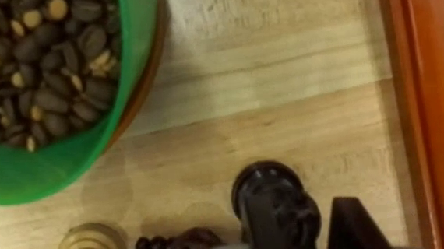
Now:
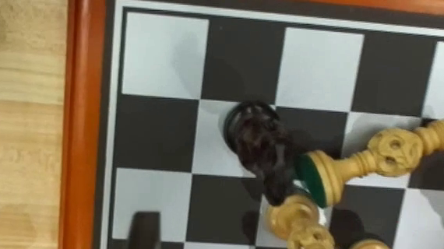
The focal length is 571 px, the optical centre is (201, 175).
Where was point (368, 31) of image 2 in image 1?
out of view
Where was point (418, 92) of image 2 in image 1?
out of view
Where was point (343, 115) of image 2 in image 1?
out of view
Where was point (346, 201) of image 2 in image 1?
out of view
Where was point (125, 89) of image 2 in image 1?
out of view
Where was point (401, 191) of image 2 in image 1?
out of view
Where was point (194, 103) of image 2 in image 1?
out of view
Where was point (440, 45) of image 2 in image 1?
out of view
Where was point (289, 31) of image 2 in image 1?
out of view
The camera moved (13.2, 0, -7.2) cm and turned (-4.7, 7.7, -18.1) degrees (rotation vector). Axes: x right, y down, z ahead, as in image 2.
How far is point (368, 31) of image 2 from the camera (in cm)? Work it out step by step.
Match in image 1: out of view, so can't triangulate
Estimated depth ≈ 28.9 cm
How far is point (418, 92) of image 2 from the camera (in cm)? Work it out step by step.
Match in image 1: out of view, so can't triangulate
Estimated depth ≈ 30.0 cm
